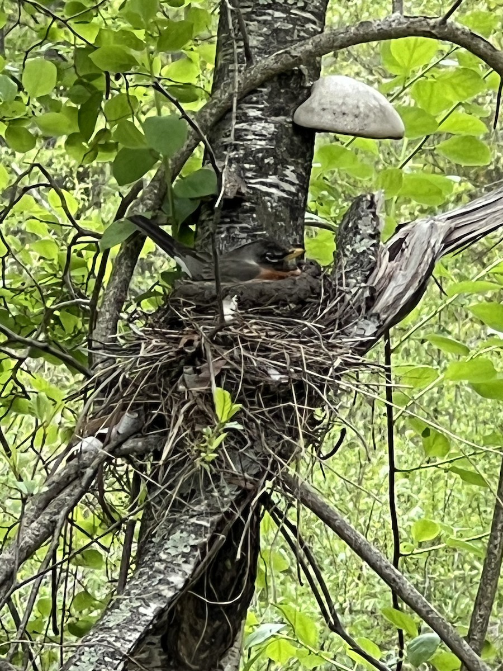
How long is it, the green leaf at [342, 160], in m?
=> About 0.082 m, I think.
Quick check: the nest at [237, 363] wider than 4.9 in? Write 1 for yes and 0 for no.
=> 1
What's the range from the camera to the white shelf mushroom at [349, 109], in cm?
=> I'd estimate 160.3 cm.
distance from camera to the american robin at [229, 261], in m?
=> Roughly 1.598 m.
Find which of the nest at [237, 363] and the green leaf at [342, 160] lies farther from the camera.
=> I think the green leaf.
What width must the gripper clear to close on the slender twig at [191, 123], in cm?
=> Around 0.7 cm, I'd say.
